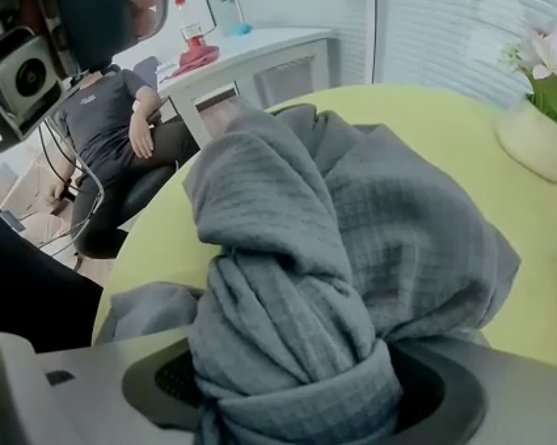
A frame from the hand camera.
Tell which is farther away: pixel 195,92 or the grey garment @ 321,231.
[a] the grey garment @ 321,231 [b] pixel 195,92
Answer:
[b]
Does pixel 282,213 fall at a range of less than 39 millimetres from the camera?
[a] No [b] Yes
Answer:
[a]
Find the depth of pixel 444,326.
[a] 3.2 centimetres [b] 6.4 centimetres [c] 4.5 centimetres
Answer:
[b]
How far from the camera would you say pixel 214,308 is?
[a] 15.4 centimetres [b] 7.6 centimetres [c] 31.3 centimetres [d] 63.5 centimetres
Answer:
[b]
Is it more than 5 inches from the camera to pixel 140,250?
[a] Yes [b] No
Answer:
[a]
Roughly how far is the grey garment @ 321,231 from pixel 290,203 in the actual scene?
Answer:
1.7 centimetres
